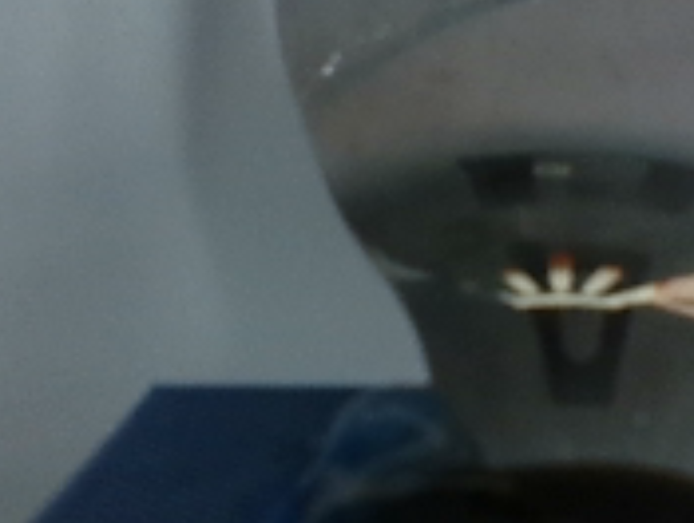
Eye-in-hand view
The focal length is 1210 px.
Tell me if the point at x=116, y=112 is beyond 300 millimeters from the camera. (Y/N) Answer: N
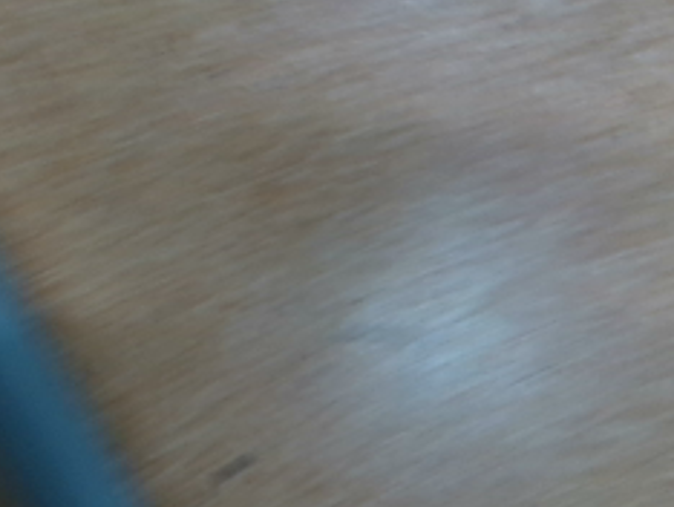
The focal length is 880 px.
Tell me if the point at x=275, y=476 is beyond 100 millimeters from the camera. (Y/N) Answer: Y
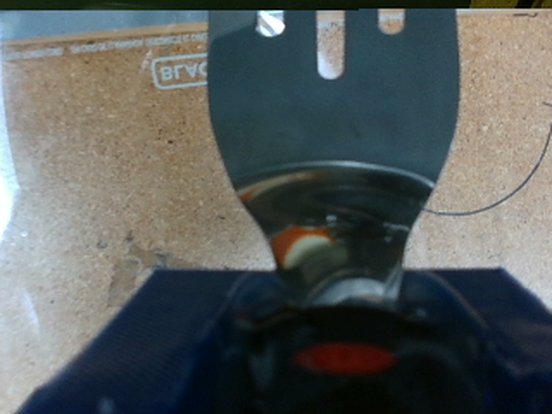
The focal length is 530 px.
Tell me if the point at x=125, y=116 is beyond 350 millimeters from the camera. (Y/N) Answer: N
